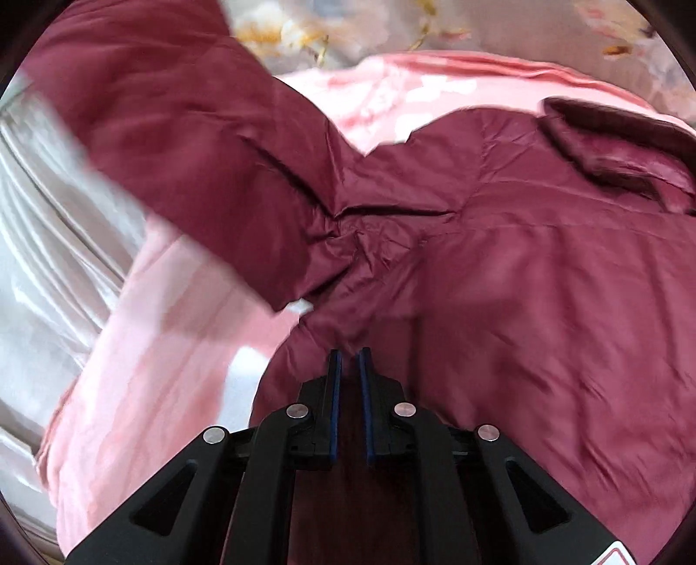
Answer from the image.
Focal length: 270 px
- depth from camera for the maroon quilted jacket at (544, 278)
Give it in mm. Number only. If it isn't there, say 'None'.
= 95
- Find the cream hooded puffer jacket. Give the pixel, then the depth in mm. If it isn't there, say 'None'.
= None
